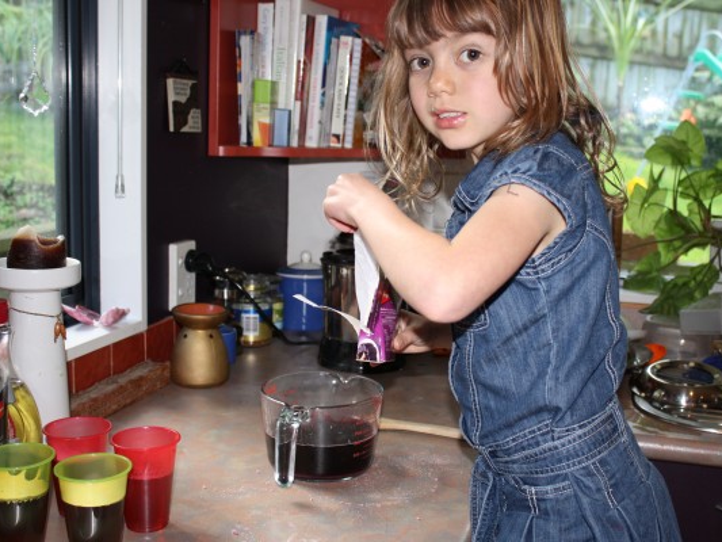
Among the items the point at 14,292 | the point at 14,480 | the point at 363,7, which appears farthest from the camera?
the point at 363,7

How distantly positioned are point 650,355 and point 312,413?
0.89 meters

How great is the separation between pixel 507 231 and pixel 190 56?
1141mm

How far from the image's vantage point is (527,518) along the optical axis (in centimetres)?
113

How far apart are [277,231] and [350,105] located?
0.51 meters

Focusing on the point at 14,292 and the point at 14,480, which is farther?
the point at 14,292

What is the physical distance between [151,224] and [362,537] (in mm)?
877

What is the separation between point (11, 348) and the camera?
1.34 meters

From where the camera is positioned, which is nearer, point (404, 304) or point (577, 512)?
point (577, 512)

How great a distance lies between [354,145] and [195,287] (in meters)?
0.49

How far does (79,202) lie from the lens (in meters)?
1.80

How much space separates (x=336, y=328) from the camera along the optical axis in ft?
6.43

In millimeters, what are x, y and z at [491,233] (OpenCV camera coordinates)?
(135, -39, 960)

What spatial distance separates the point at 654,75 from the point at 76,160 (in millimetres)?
1529

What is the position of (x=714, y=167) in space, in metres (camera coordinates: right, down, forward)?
(0.92, -0.27, 2.39)

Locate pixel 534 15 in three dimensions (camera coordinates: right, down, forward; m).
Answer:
(0.20, -0.30, 1.08)

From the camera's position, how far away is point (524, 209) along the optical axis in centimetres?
100

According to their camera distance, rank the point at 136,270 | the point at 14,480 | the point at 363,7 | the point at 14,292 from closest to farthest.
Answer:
1. the point at 14,480
2. the point at 14,292
3. the point at 136,270
4. the point at 363,7

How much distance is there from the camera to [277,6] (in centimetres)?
202

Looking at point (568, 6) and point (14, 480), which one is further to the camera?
point (568, 6)

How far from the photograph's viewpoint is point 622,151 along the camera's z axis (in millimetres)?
2522

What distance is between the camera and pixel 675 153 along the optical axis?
235 cm

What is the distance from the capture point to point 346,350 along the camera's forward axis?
76.6 inches
